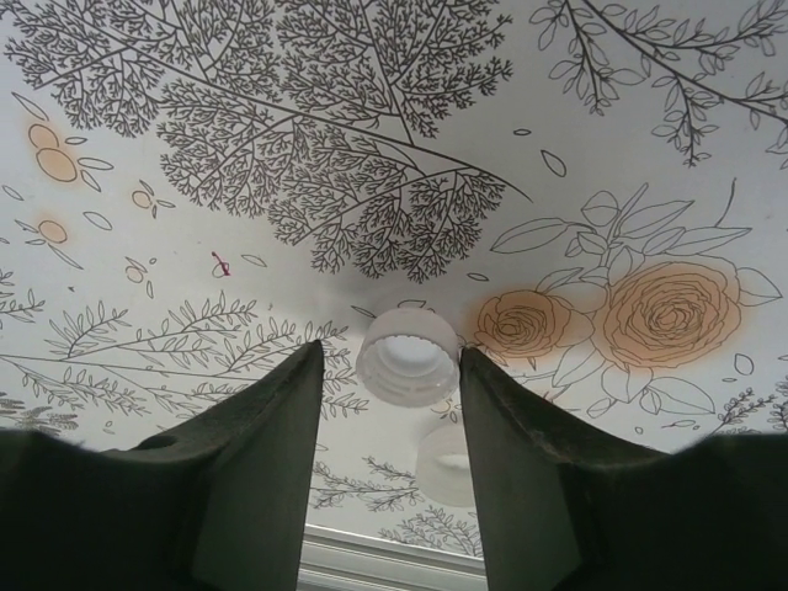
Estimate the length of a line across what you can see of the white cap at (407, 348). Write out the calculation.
Physical span ~ 3.1 cm
Endpoints: (407, 308), (407, 405)
Span in the image = 405 - 308 = 97 px
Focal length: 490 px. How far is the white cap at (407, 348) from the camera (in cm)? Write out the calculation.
Depth = focal length * physical span / span in the image = 490 * 3.1 / 97 = 15.7 cm
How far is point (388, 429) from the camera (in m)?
0.18
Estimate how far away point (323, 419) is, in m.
0.18
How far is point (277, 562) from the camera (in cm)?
9.2
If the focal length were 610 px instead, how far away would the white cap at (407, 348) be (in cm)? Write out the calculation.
Depth = focal length * physical span / span in the image = 610 * 3.1 / 97 = 19.5 cm
